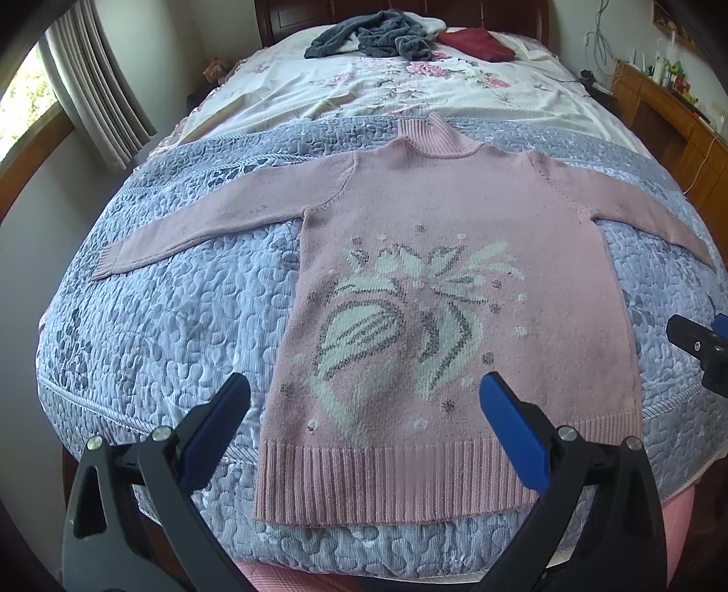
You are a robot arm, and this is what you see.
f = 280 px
Question: Locate a blue-grey quilt with one point.
Answer: <173, 328>

Question: Estimate how far from the lens the spot at <365, 433> is. Report lengths in cm. Roughly is fine.
Answer: 22

